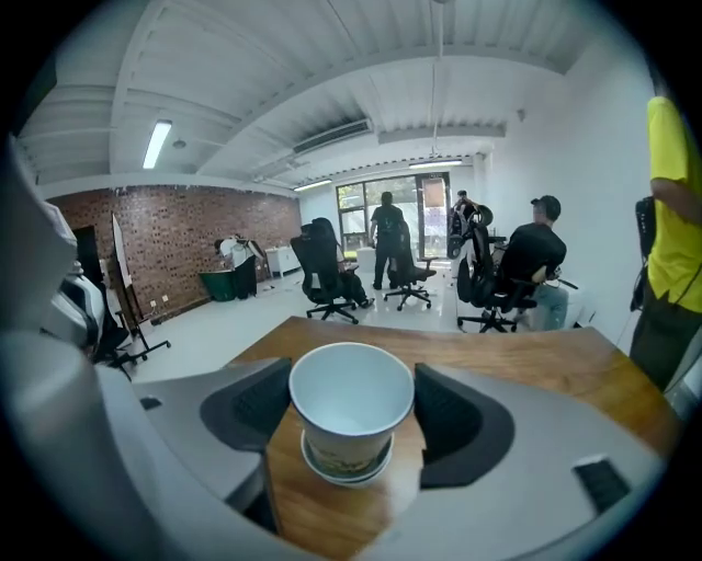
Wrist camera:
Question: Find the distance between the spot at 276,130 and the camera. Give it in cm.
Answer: The camera is 205.4 centimetres from the spot at 276,130.

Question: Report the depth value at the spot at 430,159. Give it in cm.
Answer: 349.5 centimetres or so.

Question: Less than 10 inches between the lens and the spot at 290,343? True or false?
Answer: False.

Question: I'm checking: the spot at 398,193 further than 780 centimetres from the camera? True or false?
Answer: False.

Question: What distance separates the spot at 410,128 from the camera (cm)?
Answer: 228.4 centimetres or so.

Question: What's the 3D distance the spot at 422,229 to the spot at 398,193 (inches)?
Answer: I'd say 49.6 inches.

